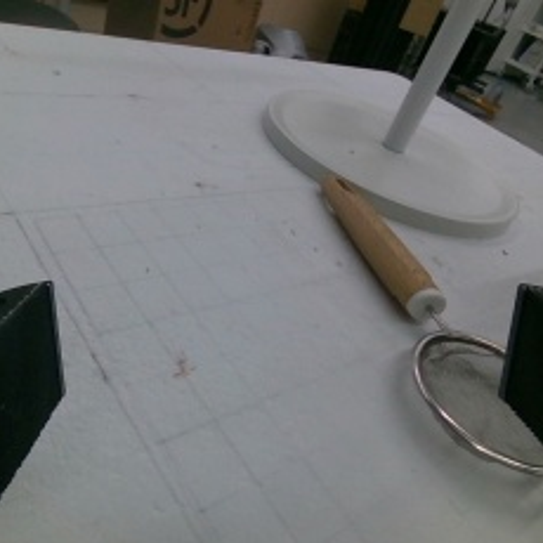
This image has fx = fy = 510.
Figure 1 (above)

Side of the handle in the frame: right.
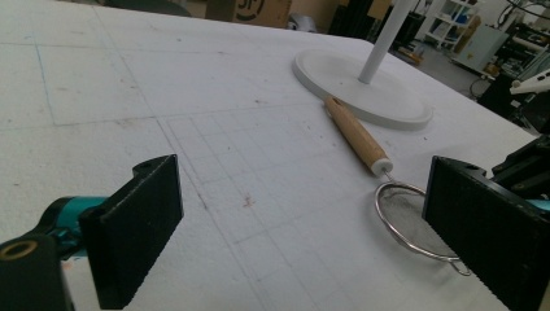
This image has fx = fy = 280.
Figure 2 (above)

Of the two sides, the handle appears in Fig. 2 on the right.
